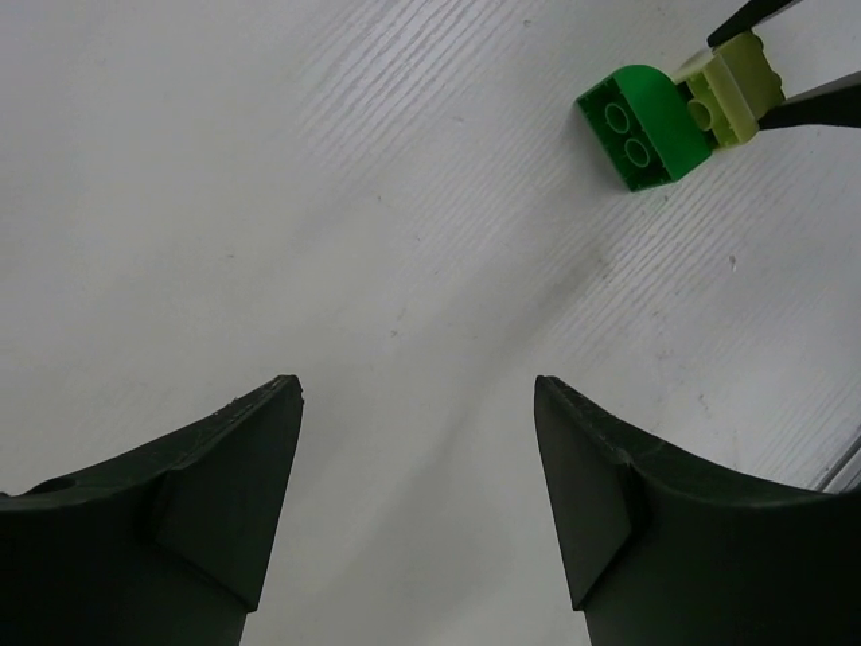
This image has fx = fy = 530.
### How far apart sideways are the gripper tips and the small dark green lego at [635, 111], and in what direction? Report lengths in inches. Roughly is fine. Say it as you would aloud.
Three inches right

### Which way is the pale yellow-green curved lego at [733, 86], left or right of the gripper jaws?
Right

### Compute the distance along the gripper's forward axis from the finger tips to the pale yellow-green curved lego at [733, 86]. Report lengths in inches. Roughly is fine. Say it as you would aloud.
Four inches

